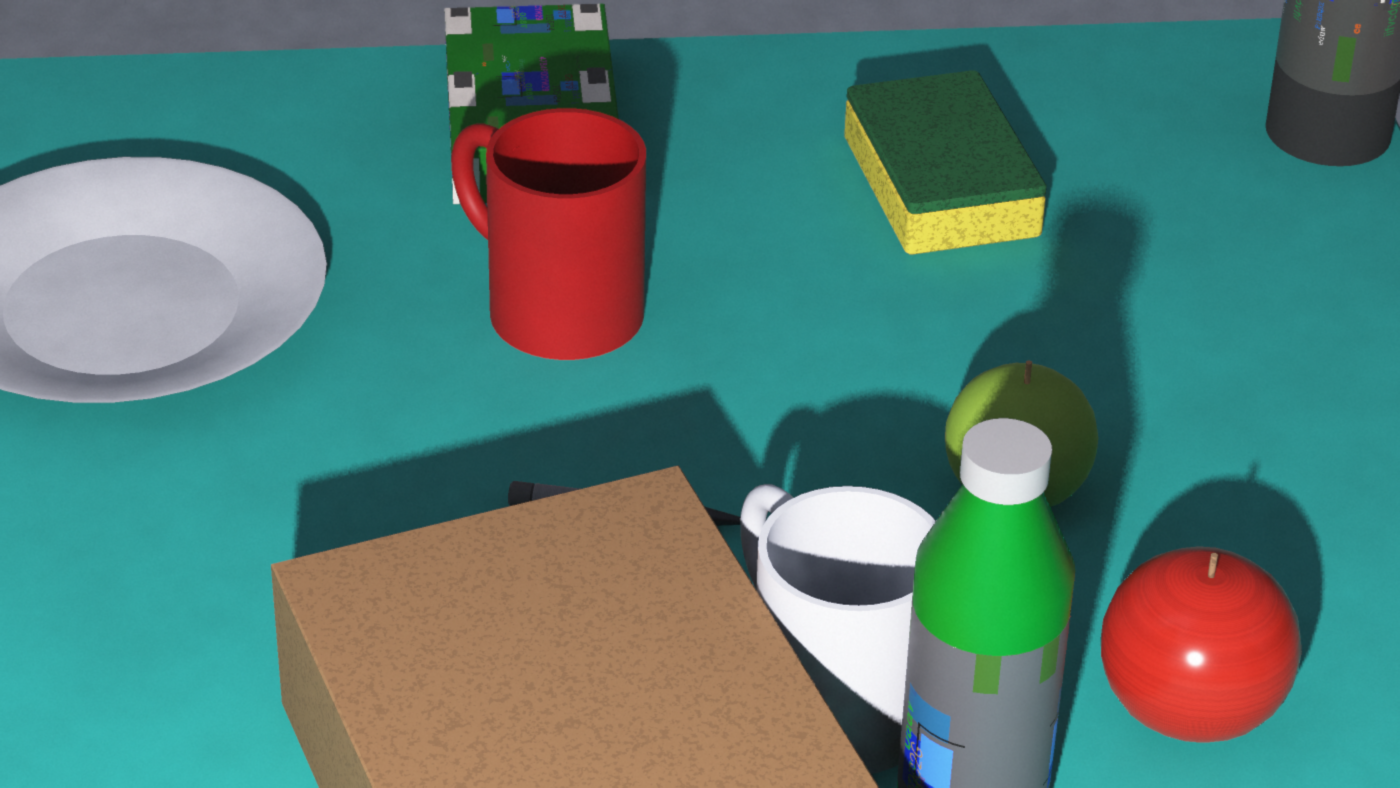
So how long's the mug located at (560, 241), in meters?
0.11
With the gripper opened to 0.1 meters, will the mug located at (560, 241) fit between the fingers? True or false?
True
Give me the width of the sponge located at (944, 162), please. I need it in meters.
0.08
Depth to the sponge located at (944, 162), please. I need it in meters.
1.51
